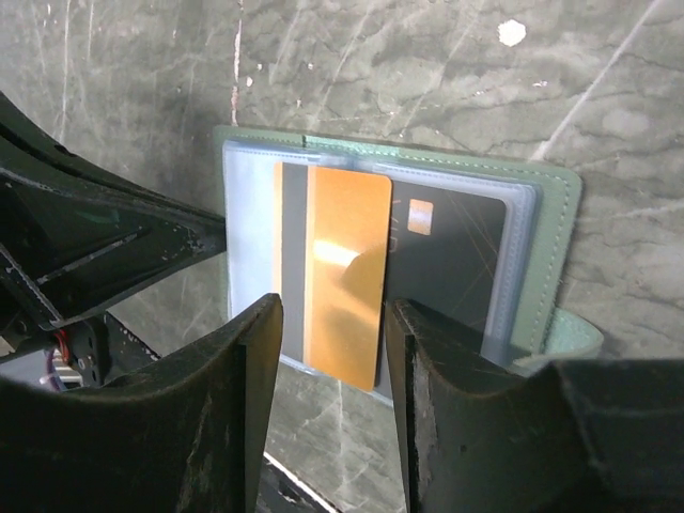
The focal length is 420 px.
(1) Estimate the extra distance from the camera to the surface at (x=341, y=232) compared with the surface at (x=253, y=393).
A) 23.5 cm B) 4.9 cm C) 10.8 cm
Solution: B
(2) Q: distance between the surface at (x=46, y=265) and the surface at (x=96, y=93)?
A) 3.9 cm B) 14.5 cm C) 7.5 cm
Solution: B
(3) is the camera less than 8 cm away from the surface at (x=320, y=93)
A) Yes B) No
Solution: B
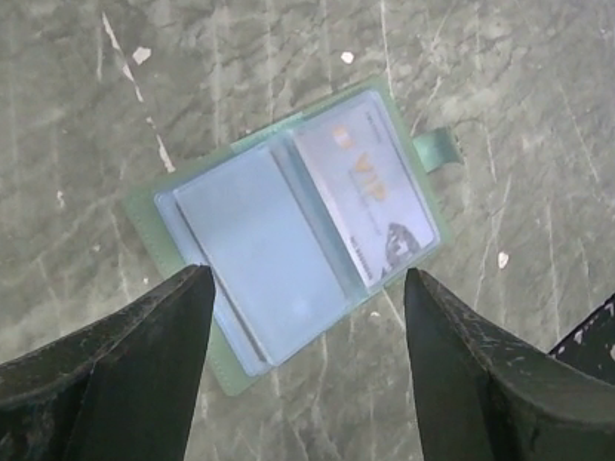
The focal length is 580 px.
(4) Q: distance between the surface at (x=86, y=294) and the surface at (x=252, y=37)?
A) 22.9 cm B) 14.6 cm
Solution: B
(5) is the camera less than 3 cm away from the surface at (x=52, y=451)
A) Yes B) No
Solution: B
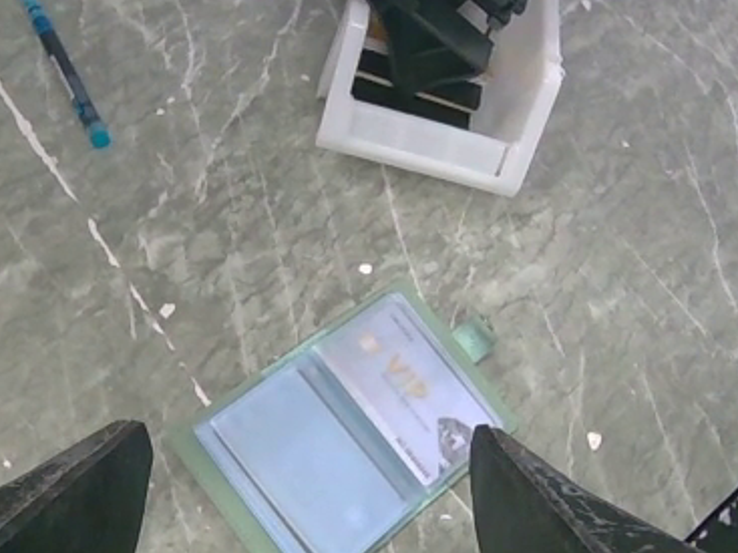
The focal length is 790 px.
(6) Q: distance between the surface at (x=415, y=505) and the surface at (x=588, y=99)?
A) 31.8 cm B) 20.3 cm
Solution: A
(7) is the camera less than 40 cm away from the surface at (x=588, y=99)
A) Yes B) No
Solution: B
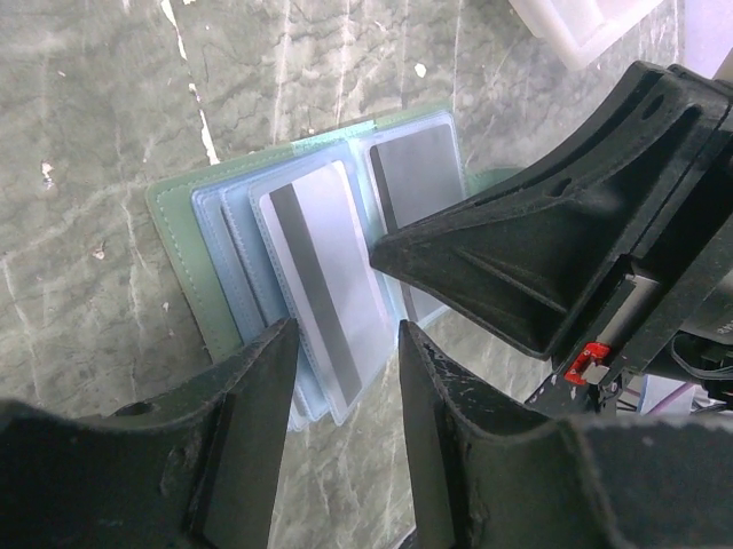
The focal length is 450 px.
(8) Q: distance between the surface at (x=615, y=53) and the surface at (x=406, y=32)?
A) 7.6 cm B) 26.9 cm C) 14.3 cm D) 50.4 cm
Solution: B
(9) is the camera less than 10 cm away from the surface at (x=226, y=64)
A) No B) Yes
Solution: A
